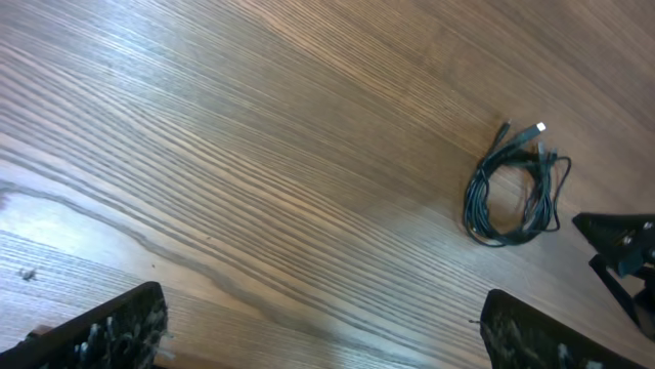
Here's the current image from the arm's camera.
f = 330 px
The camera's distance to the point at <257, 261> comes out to 34.8 centimetres.
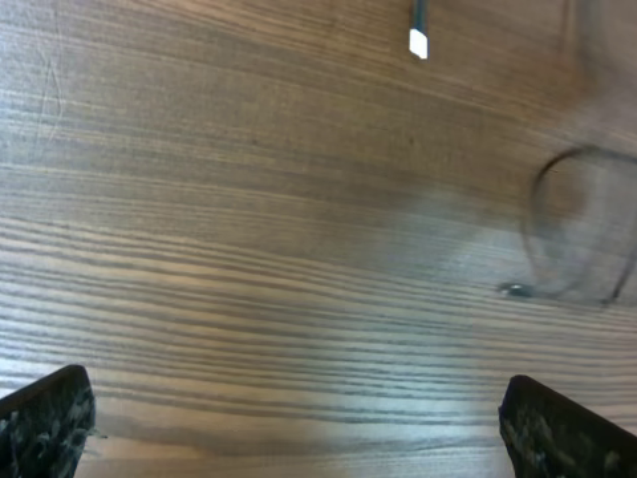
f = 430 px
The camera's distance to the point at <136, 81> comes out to 22.6 centimetres.
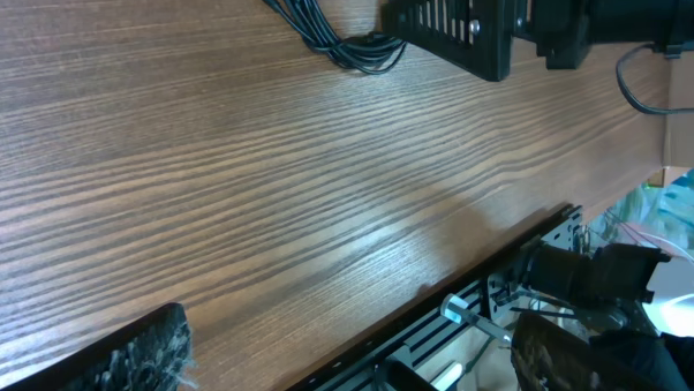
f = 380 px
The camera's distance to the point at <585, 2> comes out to 17.1 centimetres.
